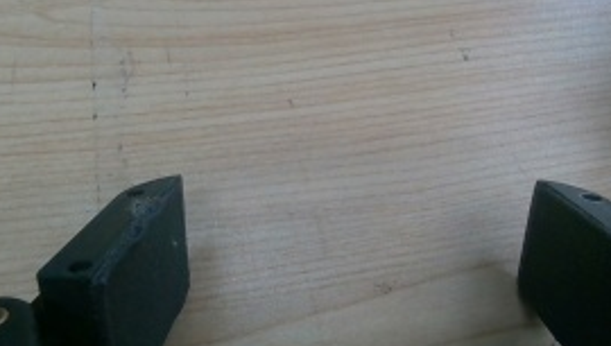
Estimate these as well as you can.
Query: quick check: the spot at pixel (365,299) or the spot at pixel (44,55) closer to cam?
Result: The spot at pixel (365,299).
Query: quick check: the spot at pixel (483,78) or the spot at pixel (168,188) closer to cam?
Result: The spot at pixel (168,188).
Query: quick check: the spot at pixel (392,59) or the spot at pixel (548,315) closer to cam?
Result: The spot at pixel (548,315).
Query: The spot at pixel (548,315) is how far from the spot at pixel (392,59)?
Result: Approximately 7.6 cm.
